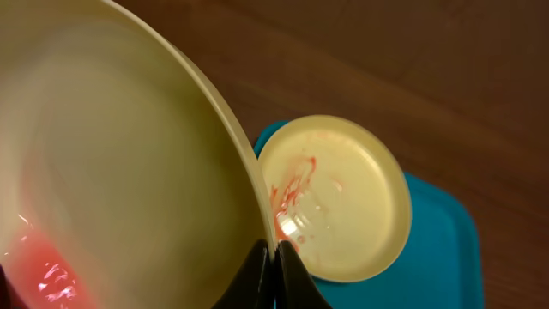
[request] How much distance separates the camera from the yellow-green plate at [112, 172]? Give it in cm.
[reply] 13.2 centimetres from the camera.
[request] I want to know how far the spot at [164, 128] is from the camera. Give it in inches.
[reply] The camera is 4.7 inches from the spot at [164, 128].
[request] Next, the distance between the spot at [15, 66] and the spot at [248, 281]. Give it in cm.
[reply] Roughly 13.9 centimetres in a straight line.
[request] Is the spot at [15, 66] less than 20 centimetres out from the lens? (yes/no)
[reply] yes
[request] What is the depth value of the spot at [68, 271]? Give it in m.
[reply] That's 0.139 metres.
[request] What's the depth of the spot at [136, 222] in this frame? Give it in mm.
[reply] Around 130 millimetres.
